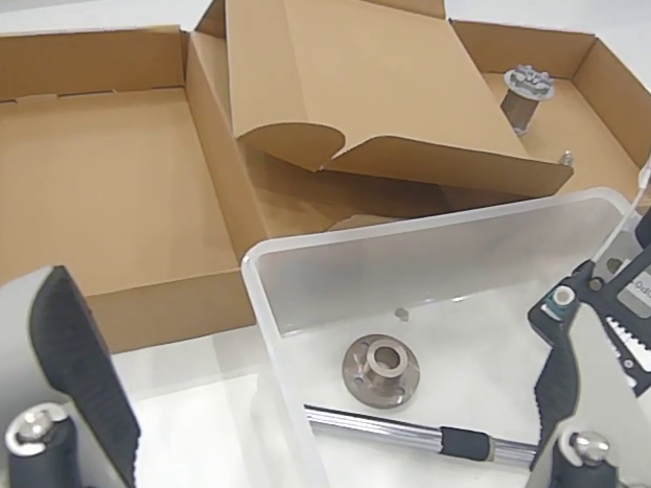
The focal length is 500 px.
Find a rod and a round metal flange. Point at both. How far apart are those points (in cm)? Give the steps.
Rod: pixel (408, 437), depth ≈ 33.5 cm
Round metal flange: pixel (379, 364), depth ≈ 37.4 cm
Offset across the image ≈ 4.5 cm
Depth offset = 37.4 − 33.5 = 3.9 cm
Straight-line distance = √(offset across the image² + depth offset²) = √(4.5² + 3.9²) = 6.0 cm
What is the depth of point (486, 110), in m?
0.470
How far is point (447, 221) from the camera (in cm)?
34.4
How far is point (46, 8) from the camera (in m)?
1.658
